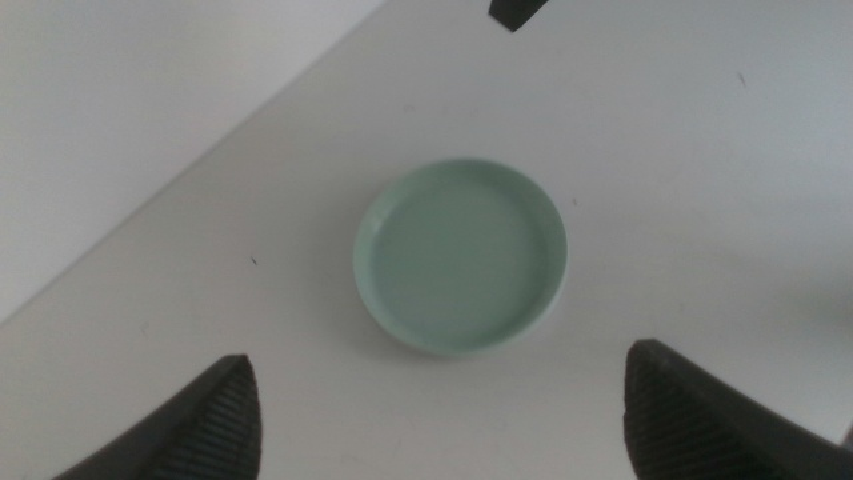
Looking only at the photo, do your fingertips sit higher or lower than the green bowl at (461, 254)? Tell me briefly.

In the photo, the fingertips appear lower than the green bowl at (461, 254).

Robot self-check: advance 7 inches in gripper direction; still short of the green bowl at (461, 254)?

Yes

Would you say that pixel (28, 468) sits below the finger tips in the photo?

Yes.

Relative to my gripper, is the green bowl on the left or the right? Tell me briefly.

My answer: right.

